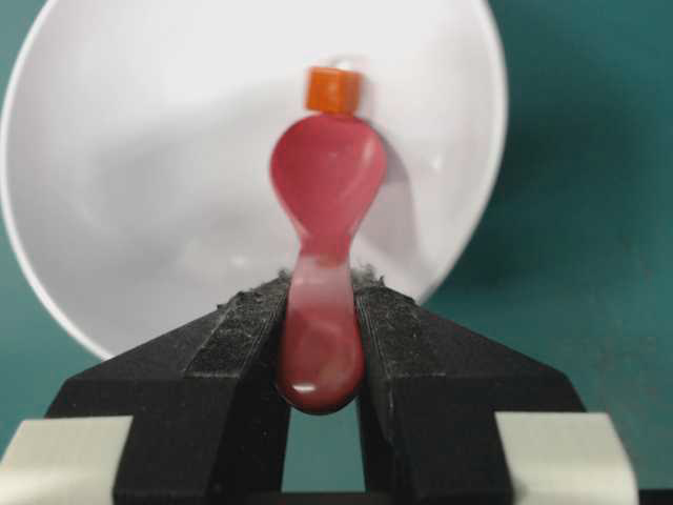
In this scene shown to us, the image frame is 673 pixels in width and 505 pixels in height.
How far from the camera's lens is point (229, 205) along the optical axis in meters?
0.250

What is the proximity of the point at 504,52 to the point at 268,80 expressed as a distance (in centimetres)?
8.5

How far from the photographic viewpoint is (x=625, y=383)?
221 millimetres

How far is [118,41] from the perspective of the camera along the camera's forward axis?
0.750 feet

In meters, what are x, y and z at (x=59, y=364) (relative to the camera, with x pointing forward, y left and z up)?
(0.268, 0.107, -0.040)

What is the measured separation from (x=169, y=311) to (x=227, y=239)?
0.039 m

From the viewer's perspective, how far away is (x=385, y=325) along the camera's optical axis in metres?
0.112

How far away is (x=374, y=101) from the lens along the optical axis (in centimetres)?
22.9

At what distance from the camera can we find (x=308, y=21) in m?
0.236

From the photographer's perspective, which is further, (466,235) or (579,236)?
(579,236)

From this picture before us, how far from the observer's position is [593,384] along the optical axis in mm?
224

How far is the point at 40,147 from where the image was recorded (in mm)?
215

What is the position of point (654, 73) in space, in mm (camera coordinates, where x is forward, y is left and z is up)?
(231, -109, 64)

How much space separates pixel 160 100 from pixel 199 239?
51 mm

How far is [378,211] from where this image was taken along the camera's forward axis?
23.0cm

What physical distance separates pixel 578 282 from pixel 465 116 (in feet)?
0.238

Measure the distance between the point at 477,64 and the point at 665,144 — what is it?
0.083 meters

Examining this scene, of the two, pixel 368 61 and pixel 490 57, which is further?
pixel 368 61

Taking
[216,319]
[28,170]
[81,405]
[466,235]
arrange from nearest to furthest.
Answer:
[81,405]
[216,319]
[466,235]
[28,170]

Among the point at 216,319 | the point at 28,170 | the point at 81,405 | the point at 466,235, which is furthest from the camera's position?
the point at 28,170

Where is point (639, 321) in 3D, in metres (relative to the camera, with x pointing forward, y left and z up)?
(0.223, -0.100, -0.019)

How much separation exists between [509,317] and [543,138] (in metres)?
0.063
